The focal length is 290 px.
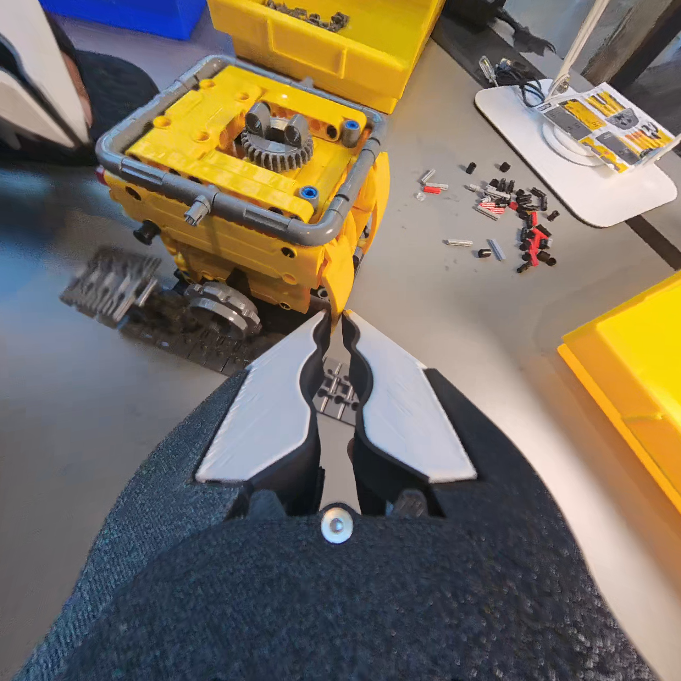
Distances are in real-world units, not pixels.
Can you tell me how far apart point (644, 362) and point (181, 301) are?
355 mm

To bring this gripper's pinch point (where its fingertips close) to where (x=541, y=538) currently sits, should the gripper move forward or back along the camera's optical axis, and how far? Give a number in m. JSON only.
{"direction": "back", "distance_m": 0.099}

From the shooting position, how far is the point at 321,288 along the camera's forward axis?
0.16 m

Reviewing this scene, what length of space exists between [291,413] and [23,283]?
241 millimetres

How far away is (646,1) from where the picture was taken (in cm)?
148.3

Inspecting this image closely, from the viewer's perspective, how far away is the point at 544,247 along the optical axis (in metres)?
0.27

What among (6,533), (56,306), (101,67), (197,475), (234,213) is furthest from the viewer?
(101,67)

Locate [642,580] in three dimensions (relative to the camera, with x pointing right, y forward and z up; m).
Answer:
(0.188, 0.177, -0.149)

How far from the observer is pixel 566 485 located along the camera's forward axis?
193 mm

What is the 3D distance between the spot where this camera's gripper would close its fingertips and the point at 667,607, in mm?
267

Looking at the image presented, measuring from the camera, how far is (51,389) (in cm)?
17.3

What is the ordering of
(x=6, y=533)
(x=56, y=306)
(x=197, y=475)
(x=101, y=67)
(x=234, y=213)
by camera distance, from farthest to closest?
1. (x=101, y=67)
2. (x=56, y=306)
3. (x=6, y=533)
4. (x=234, y=213)
5. (x=197, y=475)

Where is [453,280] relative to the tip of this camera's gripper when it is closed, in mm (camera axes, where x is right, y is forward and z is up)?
(97, 93, 38)

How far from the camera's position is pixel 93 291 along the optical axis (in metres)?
0.15

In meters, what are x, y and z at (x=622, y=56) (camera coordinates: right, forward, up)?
(1.602, 1.622, 1.614)

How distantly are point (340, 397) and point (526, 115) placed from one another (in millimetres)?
414

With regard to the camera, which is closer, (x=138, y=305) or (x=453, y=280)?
(x=138, y=305)

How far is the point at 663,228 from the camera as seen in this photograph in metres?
0.31

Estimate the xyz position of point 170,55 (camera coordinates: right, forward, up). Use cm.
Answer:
(-18.0, 30.3, 30.3)

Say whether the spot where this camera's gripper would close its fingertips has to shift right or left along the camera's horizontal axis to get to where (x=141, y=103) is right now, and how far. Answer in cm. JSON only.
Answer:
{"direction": "left", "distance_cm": 17.3}

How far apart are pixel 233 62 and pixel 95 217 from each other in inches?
6.53

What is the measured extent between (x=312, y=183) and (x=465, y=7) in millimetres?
541

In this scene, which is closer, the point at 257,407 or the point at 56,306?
the point at 257,407

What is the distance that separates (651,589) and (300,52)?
50.3 cm

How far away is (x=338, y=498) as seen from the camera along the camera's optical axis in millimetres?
172

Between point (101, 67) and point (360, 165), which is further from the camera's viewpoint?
point (101, 67)

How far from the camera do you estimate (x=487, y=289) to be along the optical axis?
0.809 ft
